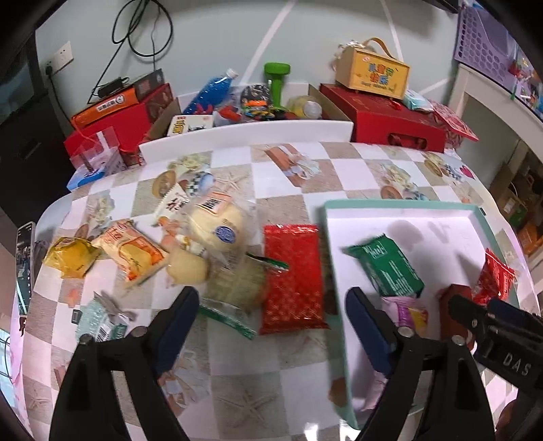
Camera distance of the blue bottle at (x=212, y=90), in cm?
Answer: 44.3
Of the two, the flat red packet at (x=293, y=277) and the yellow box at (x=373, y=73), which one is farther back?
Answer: yellow box
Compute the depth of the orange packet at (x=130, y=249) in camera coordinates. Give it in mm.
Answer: 184
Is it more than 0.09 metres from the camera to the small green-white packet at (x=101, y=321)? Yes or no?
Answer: yes
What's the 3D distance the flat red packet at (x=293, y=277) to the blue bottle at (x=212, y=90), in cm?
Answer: 51.9
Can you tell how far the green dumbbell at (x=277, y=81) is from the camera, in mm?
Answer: 472
